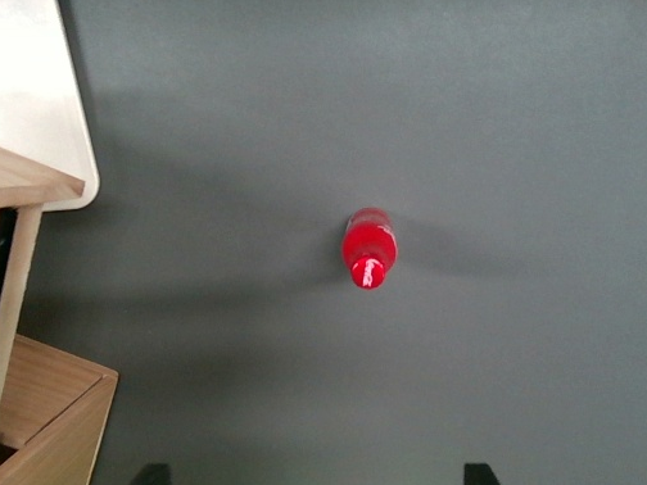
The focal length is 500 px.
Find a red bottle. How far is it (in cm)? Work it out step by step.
Pixel: (367, 246)
Opposite edges: (342, 248), (397, 248)
Apparent span = 397 - 342 = 55 px
Physical span ~ 5.0 cm
Distance from the camera = focal length * physical span / apparent span = 500 * 5.0 / 55 = 45.5 cm
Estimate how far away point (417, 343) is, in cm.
61.7
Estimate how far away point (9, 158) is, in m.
0.383
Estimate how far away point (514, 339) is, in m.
0.610
